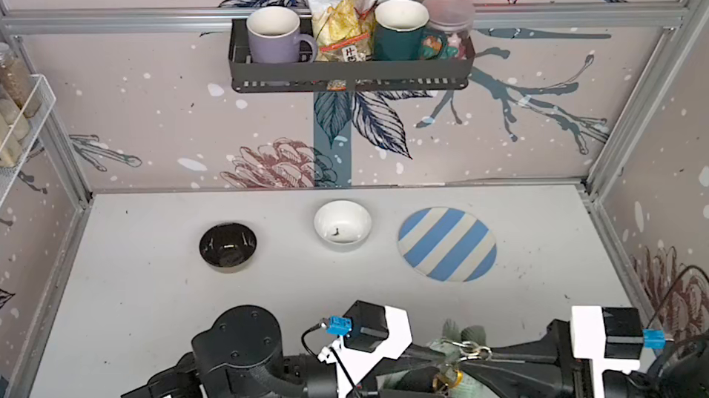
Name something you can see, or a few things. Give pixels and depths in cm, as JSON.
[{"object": "purple mug", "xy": [274, 37], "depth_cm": 82.1}, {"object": "blue striped plate", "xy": [446, 244], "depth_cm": 112.5}, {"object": "green mug", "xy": [400, 30], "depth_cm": 80.9}, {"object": "black glazed bowl", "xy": [228, 247], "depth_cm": 108.3}, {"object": "pink lidded candy jar", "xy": [451, 12], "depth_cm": 86.2}, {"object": "small glass spice jar", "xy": [12, 75], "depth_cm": 85.4}]
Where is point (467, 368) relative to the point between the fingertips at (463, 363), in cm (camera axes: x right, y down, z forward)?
0.3, 0.4, -0.3
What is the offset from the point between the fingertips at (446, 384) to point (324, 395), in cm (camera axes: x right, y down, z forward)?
-11.5, 0.0, -3.3
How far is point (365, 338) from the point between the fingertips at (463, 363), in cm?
12.6
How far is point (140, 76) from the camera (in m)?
1.069
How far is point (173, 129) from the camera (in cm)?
115.5
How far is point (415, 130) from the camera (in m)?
1.202
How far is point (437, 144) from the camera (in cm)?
123.0
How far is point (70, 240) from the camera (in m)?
1.205
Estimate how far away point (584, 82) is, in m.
1.102
